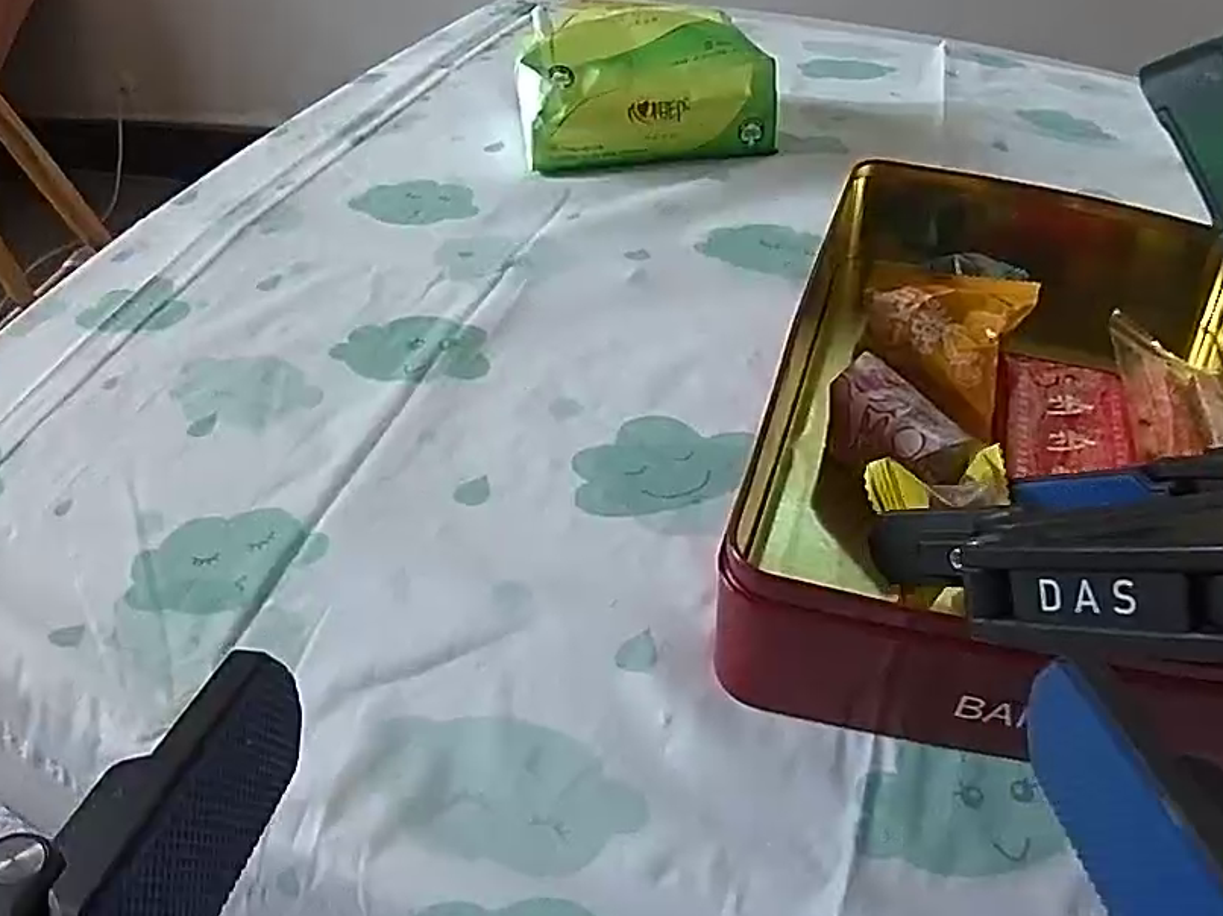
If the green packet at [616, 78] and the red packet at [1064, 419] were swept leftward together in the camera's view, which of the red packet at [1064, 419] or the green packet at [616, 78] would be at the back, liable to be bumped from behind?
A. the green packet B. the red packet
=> B. the red packet
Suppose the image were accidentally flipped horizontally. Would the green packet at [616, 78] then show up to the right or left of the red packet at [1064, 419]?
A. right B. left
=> A. right
